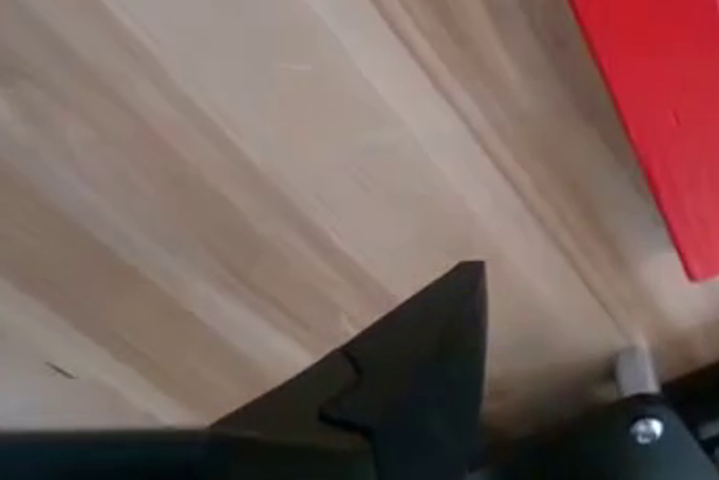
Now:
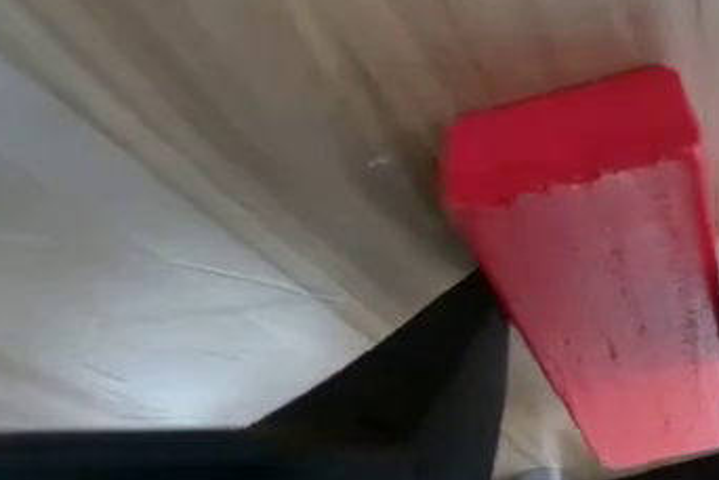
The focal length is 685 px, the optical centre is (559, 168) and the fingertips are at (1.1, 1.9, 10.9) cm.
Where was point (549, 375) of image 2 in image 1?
[642, 161]
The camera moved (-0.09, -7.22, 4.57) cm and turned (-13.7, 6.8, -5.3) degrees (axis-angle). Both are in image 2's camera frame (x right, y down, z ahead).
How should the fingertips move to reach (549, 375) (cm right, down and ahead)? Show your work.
In image 1: (642, 161)
Lens distortion: small
Corrected for the turn = (642, 161) rotated by (13.7, -6.8, 5.3) degrees = (569, -1)
Disparity in y = -1 - 375 = -376 px
Pixels from centre = -1 - 168 = -169 px
Depth = (focal length * move down - pixels from centre * move ahead) / disparity = (685 * (-7.22) - (-169) * 4.57) / (-376) = (-4945.7 - (-772.33)) / (-376) = -4173.37 / (-376) = 11.1 cm
Right of the camera = (x - centre x) * depth / focal length = (549 - 559) * 11.1 / 685 = -0.2 cm
Down from the camera = (y - centre y) * depth / focal length = (375 - 168) * 11.1 / 685 = 3.4 cm
From the fingertips = (right, down, depth) - fingertips = (-0.2, 3.4, 11.1) - (1.1, 1.9, 10.9) = (-1.3, 1.5, 0.2) cm
Would closing now pinch that exact spot? maybe
